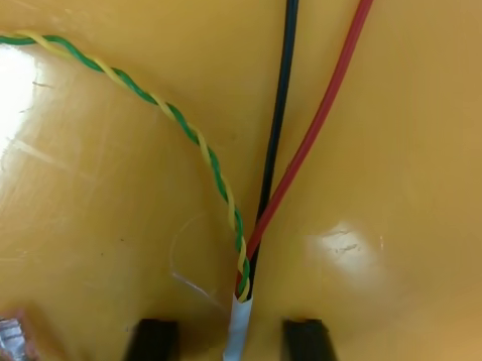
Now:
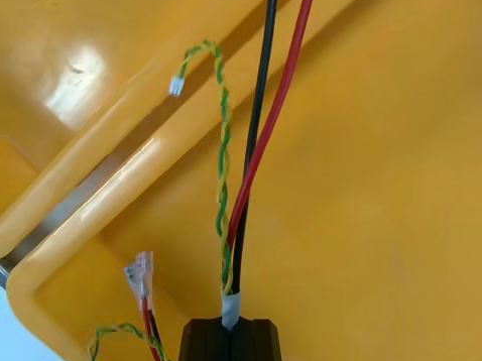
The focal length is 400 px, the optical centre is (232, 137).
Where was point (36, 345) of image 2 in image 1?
out of view
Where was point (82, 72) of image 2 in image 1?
out of view
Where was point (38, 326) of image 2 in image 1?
out of view
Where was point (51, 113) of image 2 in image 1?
out of view
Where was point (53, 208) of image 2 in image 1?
out of view
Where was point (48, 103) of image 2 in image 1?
out of view
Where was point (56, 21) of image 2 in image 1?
out of view
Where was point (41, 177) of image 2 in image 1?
out of view
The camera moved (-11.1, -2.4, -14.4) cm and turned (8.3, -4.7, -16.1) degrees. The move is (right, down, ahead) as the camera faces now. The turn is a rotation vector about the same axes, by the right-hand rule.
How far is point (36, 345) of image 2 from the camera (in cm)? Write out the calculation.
In image 1: out of view, so can't triangulate
Depth by eye ≈ 29.6 cm
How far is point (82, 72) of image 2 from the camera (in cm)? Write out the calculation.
In image 1: out of view, so can't triangulate
Depth by eye ≈ 22.8 cm
